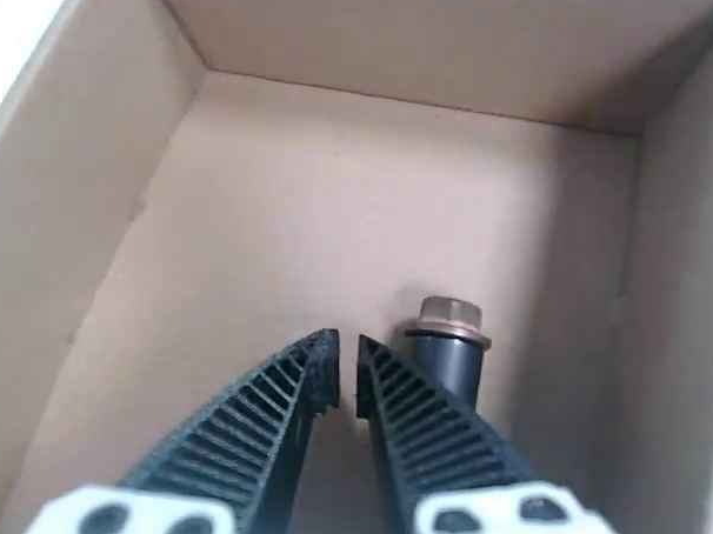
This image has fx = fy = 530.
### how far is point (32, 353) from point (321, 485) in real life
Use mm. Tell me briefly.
Roughly 91 millimetres in a straight line.

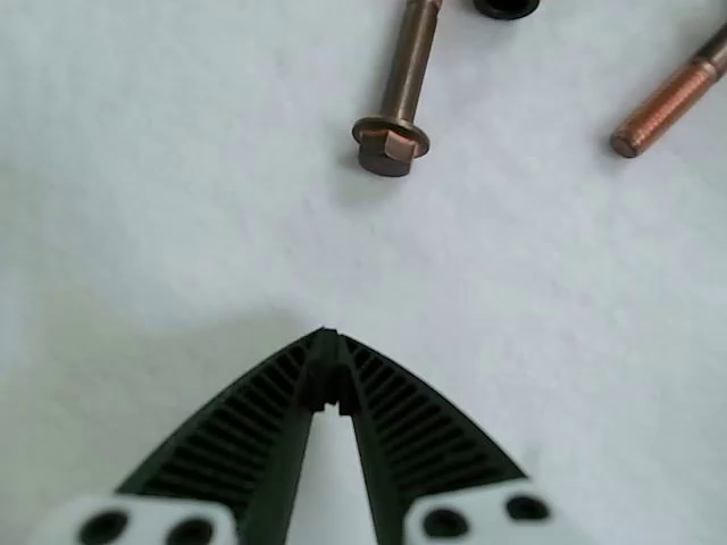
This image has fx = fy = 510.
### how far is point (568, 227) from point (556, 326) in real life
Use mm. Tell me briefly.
Roughly 27 millimetres in a straight line.

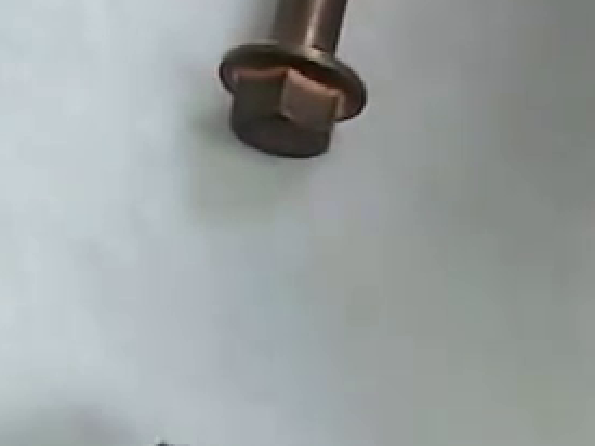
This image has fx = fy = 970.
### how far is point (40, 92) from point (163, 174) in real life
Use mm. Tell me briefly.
Roughly 22 millimetres in a straight line.

